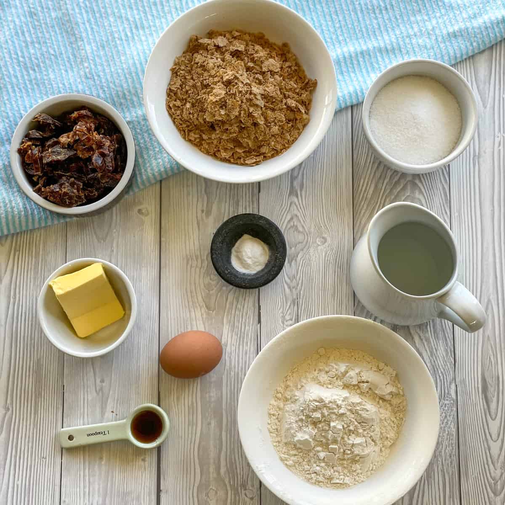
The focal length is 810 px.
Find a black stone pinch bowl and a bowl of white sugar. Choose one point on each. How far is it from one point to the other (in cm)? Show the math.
Black stone pinch bowl: pixel (230, 240), depth ≈ 72.1 cm
Bowl of white sugar: pixel (419, 116), depth ≈ 70.3 cm
Difference in the image plane ≈ 19.5 cm
Depth difference = 72.1 - 70.3 = 1.8 cm
Straight-line distance = √(difference in the image plane² + depth difference²) = √(19.5² + 1.8²) = 19.6 cm
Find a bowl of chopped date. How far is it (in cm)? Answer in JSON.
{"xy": [73, 154], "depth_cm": 68.7}
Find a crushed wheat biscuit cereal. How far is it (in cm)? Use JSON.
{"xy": [238, 97], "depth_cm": 67.1}
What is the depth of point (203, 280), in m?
0.73
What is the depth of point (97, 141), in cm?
68.5
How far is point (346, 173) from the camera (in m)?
0.74
